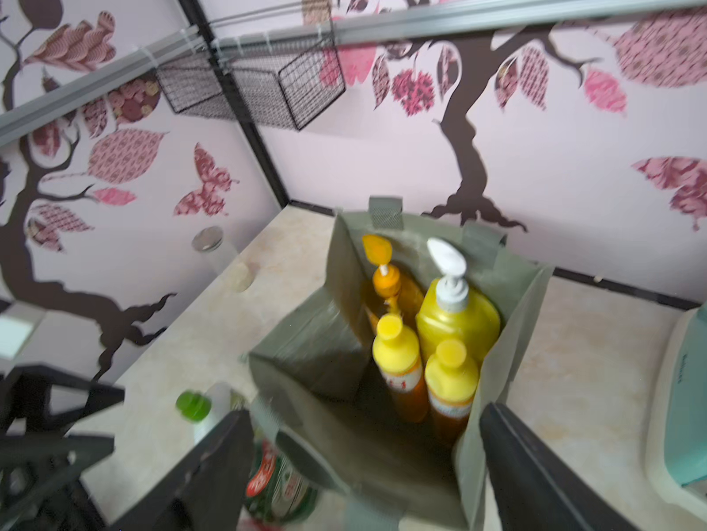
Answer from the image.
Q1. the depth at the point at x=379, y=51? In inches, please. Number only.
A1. 20.0

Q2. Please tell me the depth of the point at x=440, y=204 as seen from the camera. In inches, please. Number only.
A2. 26.1

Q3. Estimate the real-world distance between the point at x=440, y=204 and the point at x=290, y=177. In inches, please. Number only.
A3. 18.2

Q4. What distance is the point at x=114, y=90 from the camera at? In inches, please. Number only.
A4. 23.2

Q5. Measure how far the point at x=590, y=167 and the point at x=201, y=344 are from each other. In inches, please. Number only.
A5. 32.1

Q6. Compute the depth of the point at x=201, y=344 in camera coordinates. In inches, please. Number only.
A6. 27.0

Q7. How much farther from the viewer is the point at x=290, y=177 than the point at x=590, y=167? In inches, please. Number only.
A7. 17.4

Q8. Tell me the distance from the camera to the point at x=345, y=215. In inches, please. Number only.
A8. 14.5

